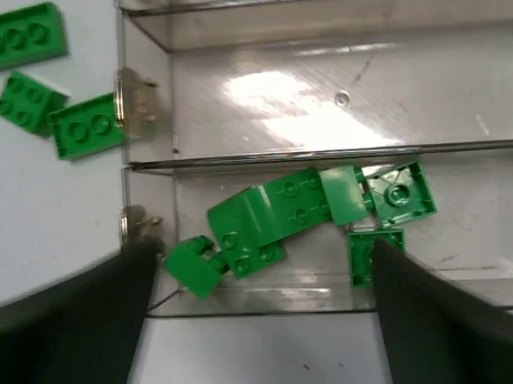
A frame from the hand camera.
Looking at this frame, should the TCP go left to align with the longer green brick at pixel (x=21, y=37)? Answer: Yes
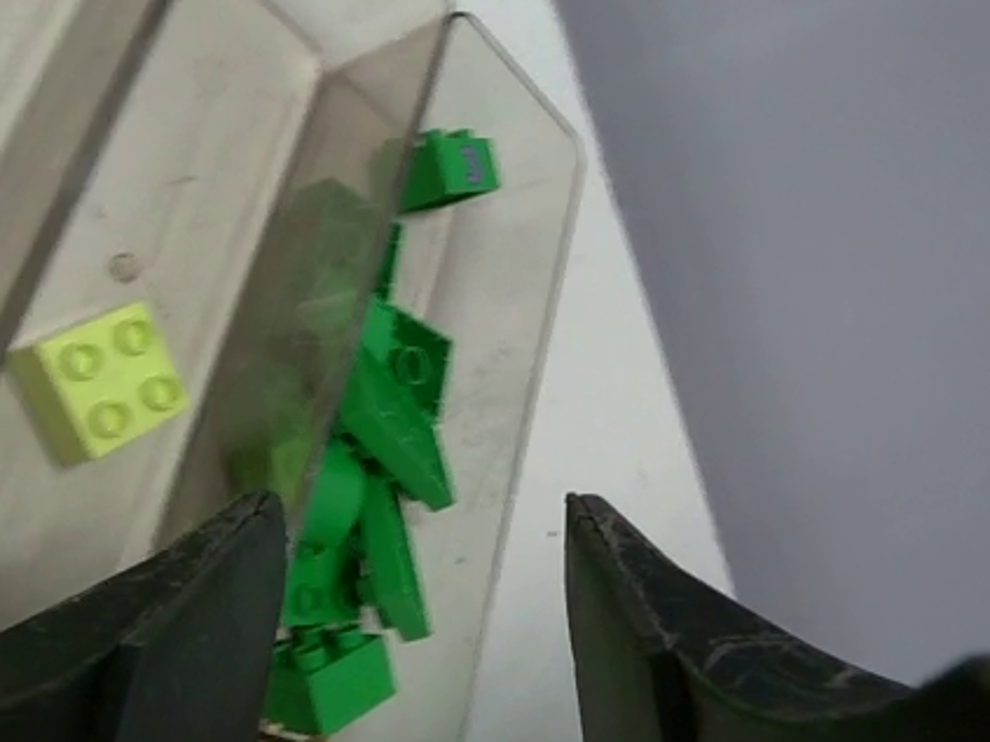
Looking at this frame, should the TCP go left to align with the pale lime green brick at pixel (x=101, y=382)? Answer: Yes
